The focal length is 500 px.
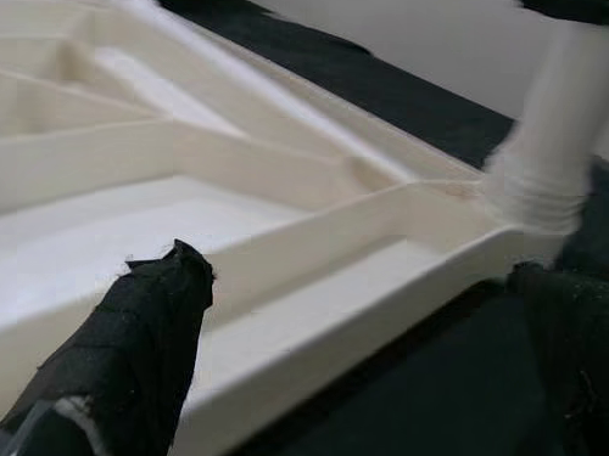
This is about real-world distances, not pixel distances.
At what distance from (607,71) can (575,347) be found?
0.673 ft

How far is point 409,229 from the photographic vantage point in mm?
287

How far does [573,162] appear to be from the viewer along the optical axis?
0.847 ft

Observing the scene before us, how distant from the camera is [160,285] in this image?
0.085 m

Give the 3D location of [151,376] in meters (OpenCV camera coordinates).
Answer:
(-0.022, 0.022, 0.076)

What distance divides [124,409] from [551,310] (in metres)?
0.072

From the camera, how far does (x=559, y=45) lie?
235 mm

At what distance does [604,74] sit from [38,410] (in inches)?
10.32

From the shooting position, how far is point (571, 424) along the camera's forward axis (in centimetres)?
7.9

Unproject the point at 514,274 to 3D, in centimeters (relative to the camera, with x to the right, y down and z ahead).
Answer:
(4.6, 1.0, 10.8)

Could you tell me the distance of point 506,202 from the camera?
0.274 metres

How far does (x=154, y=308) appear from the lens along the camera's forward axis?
0.259ft

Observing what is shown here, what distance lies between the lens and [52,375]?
0.064 metres

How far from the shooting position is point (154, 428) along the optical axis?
77 millimetres

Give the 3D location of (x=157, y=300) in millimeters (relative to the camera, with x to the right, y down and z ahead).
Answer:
(-23, 12, 81)
